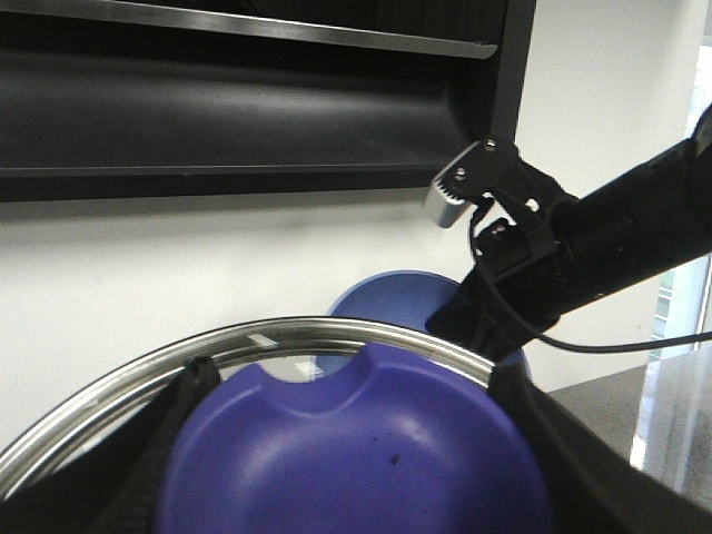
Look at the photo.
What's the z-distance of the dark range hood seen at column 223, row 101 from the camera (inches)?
16.8
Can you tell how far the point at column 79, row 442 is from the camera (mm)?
146
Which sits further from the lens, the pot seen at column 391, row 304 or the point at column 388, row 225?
point at column 388, row 225
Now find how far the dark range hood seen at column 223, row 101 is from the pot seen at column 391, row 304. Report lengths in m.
0.203
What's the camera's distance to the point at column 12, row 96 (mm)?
362
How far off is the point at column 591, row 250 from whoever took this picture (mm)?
293
